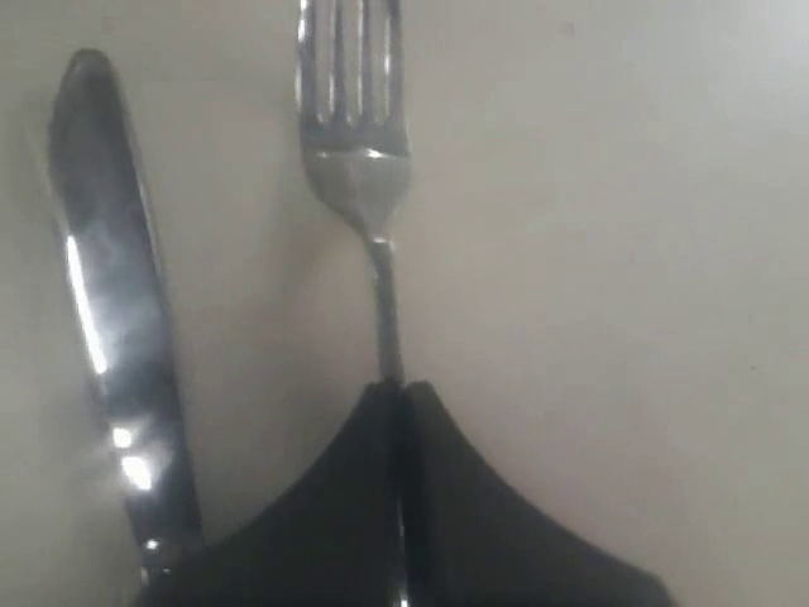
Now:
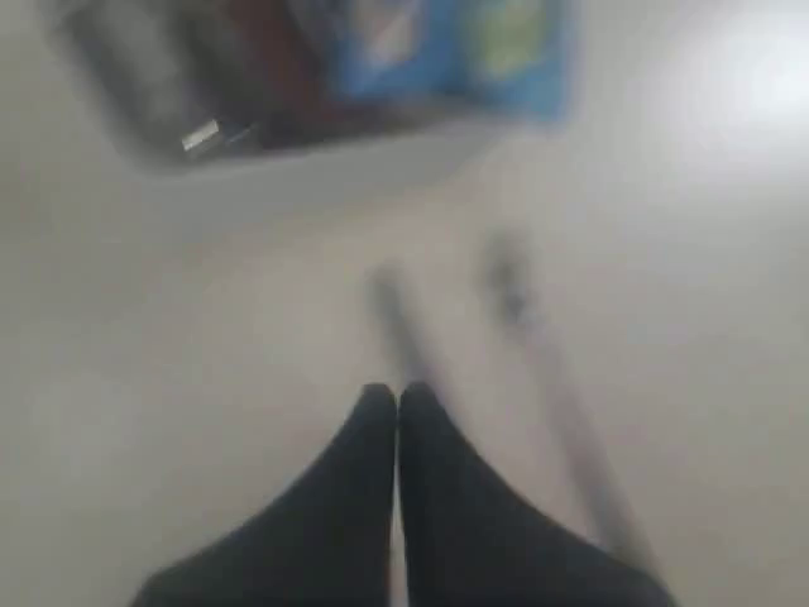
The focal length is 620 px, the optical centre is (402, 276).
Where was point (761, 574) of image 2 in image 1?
out of view
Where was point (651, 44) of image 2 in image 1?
out of view
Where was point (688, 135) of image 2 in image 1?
out of view
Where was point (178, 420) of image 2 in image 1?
out of view
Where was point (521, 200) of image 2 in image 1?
out of view
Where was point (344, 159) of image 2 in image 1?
out of view
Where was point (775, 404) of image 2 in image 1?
out of view
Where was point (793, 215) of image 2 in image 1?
out of view
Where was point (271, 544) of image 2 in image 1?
on the gripper
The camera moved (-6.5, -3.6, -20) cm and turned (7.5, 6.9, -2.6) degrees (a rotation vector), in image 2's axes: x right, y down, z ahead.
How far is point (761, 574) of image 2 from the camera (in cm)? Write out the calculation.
Same point in image 1: out of view, so can't triangulate
Depth ≈ 36.1 cm
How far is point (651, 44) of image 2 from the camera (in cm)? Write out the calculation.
Same point in image 1: out of view, so can't triangulate
Depth ≈ 52.4 cm
